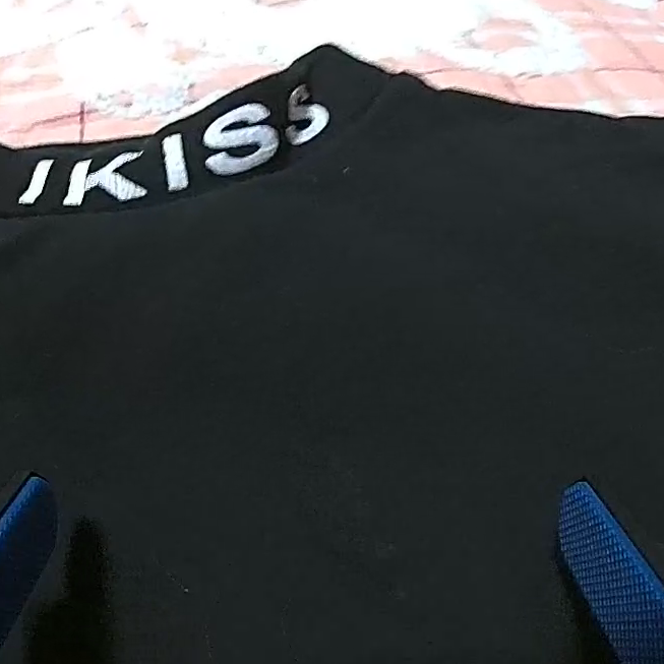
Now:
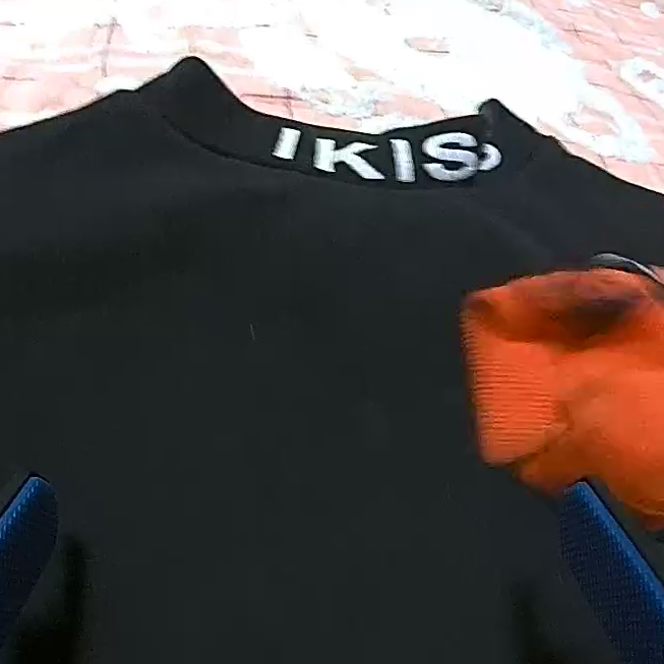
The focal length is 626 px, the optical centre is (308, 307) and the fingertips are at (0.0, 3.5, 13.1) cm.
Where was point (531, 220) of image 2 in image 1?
[366, 192]
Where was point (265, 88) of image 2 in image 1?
[64, 108]
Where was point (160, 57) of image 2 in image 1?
out of view
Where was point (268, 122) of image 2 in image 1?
[29, 157]
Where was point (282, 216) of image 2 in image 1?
[7, 279]
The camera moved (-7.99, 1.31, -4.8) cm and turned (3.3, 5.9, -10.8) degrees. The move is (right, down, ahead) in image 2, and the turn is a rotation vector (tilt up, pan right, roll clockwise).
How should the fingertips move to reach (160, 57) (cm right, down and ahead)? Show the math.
Match in image 1: out of view, so can't triangulate
Depth by eye ~ 26.1 cm
Right of the camera ~ -6.7 cm
Down from the camera ~ -11.3 cm
From the fingertips = (right, down, depth) - fingertips = (-6.7, -11.3, 26.1) - (0.0, 3.5, 13.1) = (-6.7, -14.8, 13.0) cm
Between the fingers? no
